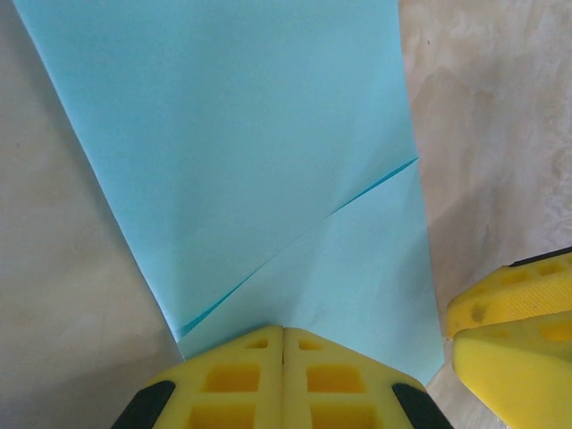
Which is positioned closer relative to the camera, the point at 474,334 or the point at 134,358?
the point at 134,358

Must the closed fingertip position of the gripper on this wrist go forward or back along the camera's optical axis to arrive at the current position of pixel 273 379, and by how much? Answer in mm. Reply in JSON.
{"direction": "back", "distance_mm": 28}

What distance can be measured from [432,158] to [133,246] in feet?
0.36

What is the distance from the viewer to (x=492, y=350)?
0.330ft

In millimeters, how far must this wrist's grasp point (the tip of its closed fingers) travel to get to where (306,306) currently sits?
13

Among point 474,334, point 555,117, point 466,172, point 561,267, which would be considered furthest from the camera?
point 555,117

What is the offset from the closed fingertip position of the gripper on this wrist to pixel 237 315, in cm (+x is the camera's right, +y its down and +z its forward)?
(-1.1, -1.0, -0.8)

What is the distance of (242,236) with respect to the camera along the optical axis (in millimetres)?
84

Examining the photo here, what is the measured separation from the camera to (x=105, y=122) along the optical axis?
6.2 centimetres

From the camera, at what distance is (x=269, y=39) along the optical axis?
0.265ft

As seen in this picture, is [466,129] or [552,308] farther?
[466,129]

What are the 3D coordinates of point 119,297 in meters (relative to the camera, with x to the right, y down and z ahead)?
(-0.031, 0.016, 0.068)

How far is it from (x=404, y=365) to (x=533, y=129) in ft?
0.49

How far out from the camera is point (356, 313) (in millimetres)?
115

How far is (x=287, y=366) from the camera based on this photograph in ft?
0.23

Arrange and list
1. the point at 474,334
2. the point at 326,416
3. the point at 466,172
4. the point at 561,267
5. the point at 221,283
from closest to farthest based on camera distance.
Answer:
the point at 326,416
the point at 221,283
the point at 474,334
the point at 561,267
the point at 466,172

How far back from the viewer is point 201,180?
76mm

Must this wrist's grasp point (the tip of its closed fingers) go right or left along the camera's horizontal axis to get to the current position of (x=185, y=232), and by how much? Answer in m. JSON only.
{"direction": "left", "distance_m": 0.021}

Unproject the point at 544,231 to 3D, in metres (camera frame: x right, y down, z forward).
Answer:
(0.173, 0.009, 0.228)

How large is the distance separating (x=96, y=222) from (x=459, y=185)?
0.453 ft

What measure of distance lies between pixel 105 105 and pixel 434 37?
112 mm

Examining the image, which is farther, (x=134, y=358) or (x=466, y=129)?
(x=466, y=129)

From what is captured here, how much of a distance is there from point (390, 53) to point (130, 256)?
95 mm

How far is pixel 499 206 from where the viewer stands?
17.5cm

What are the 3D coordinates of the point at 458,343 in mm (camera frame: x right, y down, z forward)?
(57, 40, 112)

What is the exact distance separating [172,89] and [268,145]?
2.6 centimetres

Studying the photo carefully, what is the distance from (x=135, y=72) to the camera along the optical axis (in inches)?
2.53
